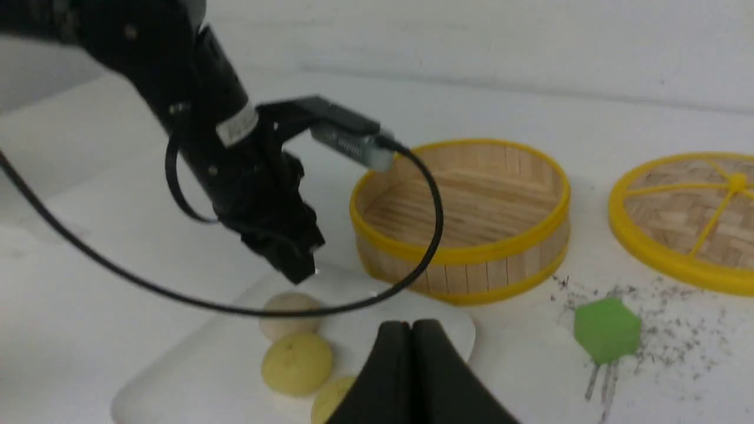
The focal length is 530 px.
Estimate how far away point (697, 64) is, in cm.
63.8
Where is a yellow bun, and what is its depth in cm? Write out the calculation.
Location: (297, 364)
Edges: (262, 364), (332, 364)
Span in pixels = 332 − 262 = 70 px
Physical span ≈ 5.3 cm
Distance from the camera = focal length × physical span / span in pixels = 530 × 5.3 / 70 = 40.1 cm
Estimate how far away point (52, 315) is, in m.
0.556
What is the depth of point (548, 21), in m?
0.711
